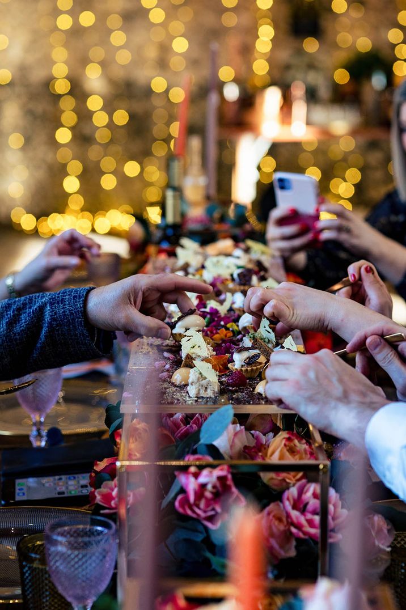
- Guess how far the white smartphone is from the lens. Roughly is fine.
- From where the picture was taken, the white smartphone is about 1.8 m away.
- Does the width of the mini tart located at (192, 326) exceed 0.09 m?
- no
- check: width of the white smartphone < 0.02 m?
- no
